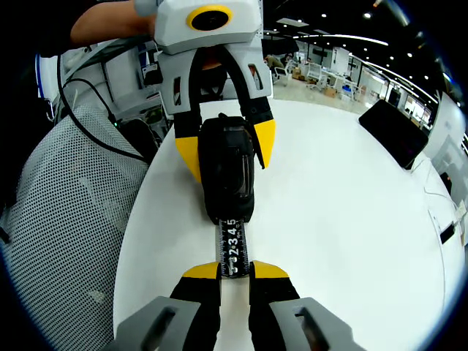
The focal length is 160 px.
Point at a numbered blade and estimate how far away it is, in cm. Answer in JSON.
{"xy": [232, 245], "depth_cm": 12.7}
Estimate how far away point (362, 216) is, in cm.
15.1
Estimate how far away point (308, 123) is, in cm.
30.2
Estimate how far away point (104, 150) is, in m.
0.161
